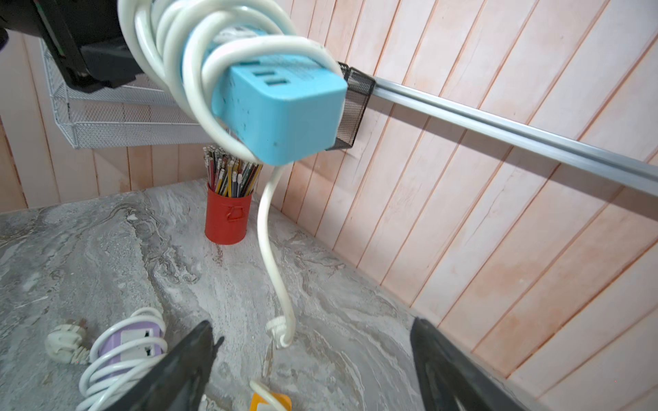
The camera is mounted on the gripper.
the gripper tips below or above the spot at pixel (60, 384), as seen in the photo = above
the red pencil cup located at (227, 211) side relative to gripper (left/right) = left
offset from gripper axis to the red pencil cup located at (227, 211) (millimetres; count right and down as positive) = [-187, 141]
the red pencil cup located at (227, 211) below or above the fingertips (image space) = above
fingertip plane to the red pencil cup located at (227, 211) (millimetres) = 356
